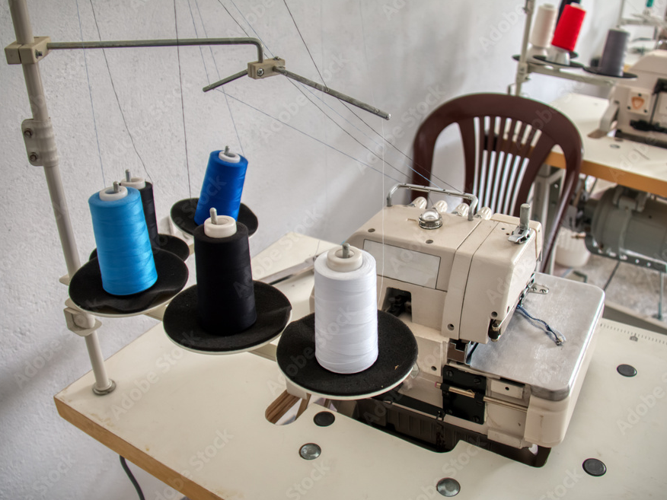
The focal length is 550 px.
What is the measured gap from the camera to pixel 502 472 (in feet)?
3.51

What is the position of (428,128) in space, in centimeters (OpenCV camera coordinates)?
(38, -49, 223)

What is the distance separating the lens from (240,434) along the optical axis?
116 centimetres

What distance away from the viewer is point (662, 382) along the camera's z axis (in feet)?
4.26

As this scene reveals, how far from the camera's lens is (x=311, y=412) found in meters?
1.22

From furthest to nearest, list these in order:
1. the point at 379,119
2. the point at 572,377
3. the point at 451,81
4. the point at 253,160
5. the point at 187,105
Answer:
the point at 451,81 > the point at 379,119 > the point at 253,160 > the point at 187,105 > the point at 572,377

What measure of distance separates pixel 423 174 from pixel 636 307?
5.33ft

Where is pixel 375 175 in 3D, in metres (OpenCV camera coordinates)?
(0.18, -0.31, 2.31)

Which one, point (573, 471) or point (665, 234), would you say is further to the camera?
point (665, 234)

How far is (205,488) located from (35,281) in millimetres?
643

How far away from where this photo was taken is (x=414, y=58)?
89.5 inches

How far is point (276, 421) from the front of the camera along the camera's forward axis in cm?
121

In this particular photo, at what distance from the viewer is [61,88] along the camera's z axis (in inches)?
47.3

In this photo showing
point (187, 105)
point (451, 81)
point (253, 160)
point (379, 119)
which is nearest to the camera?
point (187, 105)

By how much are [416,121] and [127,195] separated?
5.76ft

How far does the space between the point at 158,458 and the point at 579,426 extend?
88 cm

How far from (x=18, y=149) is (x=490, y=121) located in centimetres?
167

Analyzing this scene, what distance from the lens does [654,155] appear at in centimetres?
234

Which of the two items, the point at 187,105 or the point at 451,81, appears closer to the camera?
the point at 187,105

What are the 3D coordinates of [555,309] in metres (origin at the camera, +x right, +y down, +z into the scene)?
(0.52, 0.14, 1.27)

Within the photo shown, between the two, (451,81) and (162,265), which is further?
(451,81)

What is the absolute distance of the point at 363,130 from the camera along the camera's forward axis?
213 centimetres

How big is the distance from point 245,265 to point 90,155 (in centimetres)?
66
